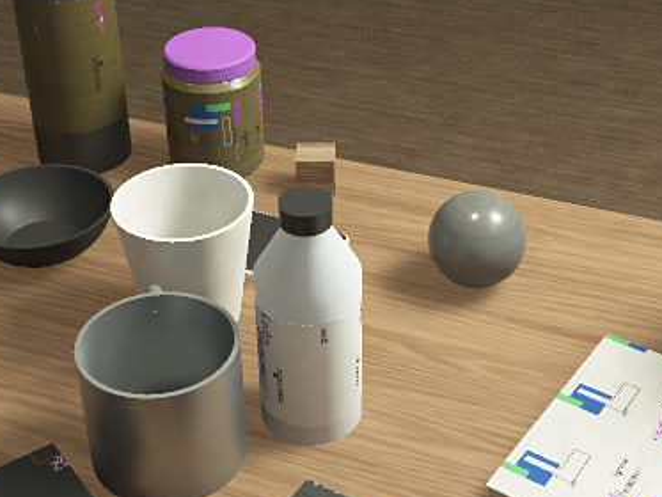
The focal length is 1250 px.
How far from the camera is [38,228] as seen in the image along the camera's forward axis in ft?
3.016

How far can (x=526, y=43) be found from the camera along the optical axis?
8.951 ft

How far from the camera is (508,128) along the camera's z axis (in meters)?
2.427

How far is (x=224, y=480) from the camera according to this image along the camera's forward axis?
2.327 feet

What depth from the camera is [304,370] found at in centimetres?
70.4

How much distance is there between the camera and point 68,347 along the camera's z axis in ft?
2.669

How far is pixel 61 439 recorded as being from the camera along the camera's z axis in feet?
2.441

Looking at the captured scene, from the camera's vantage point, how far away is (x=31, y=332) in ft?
2.710

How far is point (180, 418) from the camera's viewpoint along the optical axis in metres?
0.664

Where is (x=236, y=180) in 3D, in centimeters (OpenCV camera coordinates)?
(-6.1, -4.5, 81.0)
